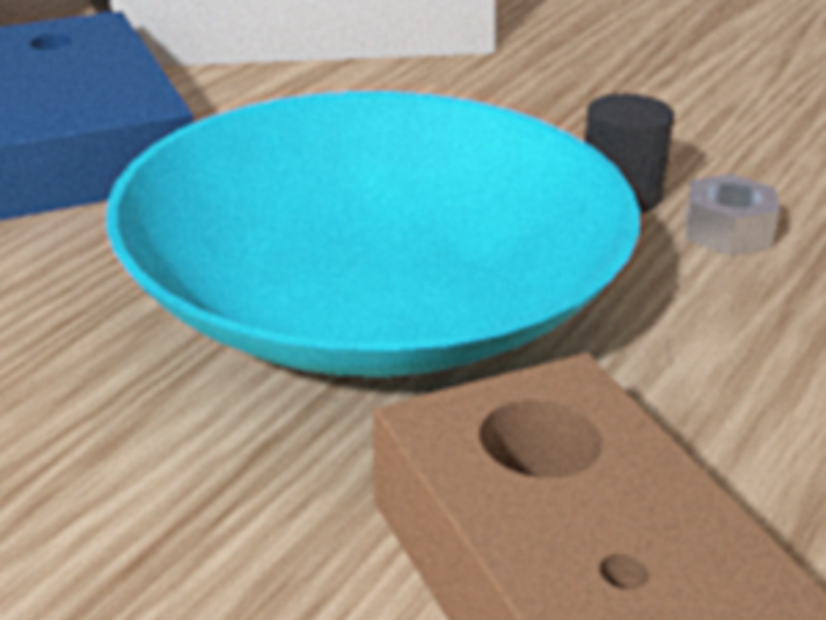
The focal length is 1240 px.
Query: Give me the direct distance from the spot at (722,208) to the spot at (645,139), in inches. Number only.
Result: 1.3
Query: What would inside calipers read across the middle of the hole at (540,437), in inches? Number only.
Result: 1.0
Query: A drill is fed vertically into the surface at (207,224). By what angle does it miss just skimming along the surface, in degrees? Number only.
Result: 56
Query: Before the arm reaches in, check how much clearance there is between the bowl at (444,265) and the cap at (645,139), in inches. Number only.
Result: 0.6
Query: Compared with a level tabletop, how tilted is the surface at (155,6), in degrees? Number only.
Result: 74
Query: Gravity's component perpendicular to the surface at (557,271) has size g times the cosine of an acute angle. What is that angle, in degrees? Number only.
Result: 35
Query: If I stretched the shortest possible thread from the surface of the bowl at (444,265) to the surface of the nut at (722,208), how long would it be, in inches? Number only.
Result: 1.3
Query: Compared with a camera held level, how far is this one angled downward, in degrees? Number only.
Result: 34
